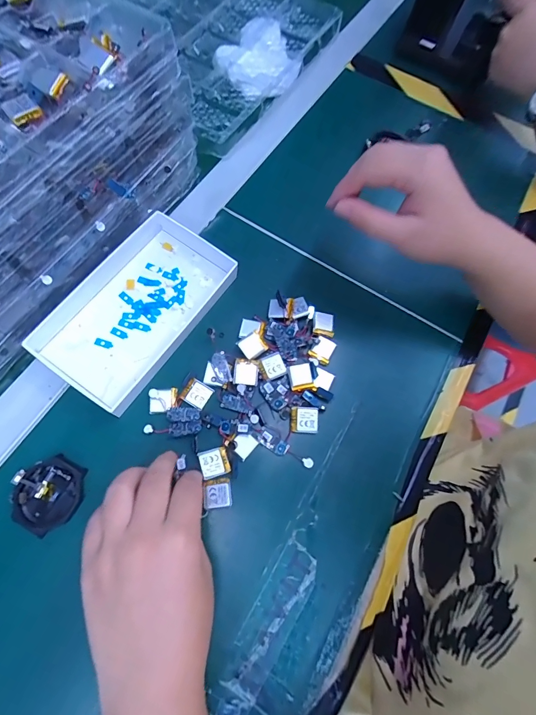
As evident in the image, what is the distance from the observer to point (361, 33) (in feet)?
1.689

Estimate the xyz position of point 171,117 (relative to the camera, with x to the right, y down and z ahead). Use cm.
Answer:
(-9.0, -22.3, 32.7)

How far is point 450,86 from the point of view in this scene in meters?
0.517

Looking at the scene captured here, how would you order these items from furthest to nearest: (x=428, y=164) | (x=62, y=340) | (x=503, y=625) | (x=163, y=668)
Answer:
(x=62, y=340) > (x=428, y=164) > (x=503, y=625) > (x=163, y=668)

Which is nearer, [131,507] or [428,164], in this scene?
[131,507]

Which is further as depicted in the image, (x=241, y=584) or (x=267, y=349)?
(x=267, y=349)

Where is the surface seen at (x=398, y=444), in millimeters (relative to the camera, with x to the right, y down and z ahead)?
(113, 75, 328)

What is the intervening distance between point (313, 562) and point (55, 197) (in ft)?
1.127

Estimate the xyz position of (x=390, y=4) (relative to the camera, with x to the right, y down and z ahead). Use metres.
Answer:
(0.184, -0.534, 0.541)

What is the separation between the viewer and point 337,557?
294mm

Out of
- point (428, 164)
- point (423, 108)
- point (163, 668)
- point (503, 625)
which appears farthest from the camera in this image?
point (423, 108)

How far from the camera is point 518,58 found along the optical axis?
446 mm

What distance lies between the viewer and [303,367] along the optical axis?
331mm

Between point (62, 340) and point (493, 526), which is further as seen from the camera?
point (62, 340)

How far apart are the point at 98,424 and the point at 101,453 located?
0.024 metres

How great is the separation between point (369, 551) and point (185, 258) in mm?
306

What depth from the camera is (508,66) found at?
452mm

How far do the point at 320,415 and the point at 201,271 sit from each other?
0.592ft

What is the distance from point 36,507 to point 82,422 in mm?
69

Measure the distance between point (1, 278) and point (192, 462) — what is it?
0.207 meters

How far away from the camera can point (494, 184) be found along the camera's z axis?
46.8 centimetres

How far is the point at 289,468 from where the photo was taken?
31.1 centimetres

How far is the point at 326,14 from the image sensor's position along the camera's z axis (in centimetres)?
49.5
